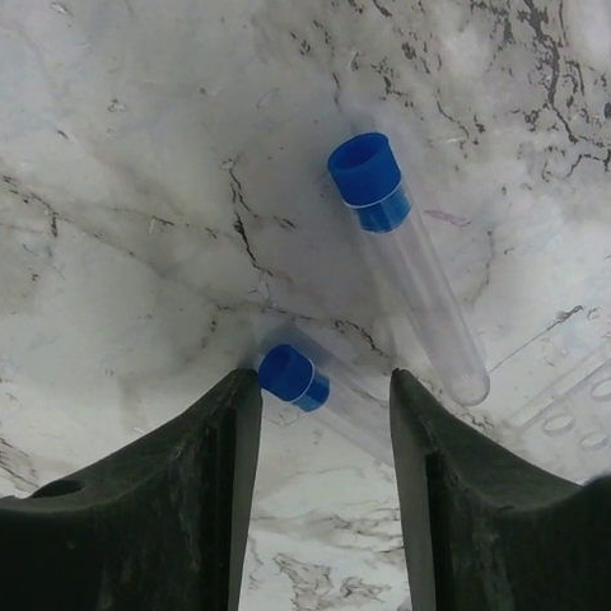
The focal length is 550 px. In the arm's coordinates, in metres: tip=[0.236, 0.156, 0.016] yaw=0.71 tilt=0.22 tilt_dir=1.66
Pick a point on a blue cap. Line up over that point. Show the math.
Blue cap: at (289, 376)
Spot straight below the gripper: (323, 378)
Offset right in the picture: about -0.009 m
Offset up in the picture: about 0.005 m
Picture right, in the arm's axes = (cos(yaw), sin(yaw)) = (cos(0.71), sin(0.71)) = (0.758, 0.652)
Picture up, in the arm's axes = (-sin(yaw), cos(yaw)) = (-0.652, 0.758)
Move = offset right * picture right + offset up * picture up = -0.009 * (0.758, 0.652) + 0.005 * (-0.652, 0.758) = (-0.010, -0.002) m
Goal = tip + move = (0.236, 0.156) + (-0.010, -0.002) = (0.226, 0.154) m
Distance to move = sqrt((-0.010)^2 + (-0.002)^2) = 0.010 m
Already lined up (within 0.02 m)? 0.010 < 0.02, so yes
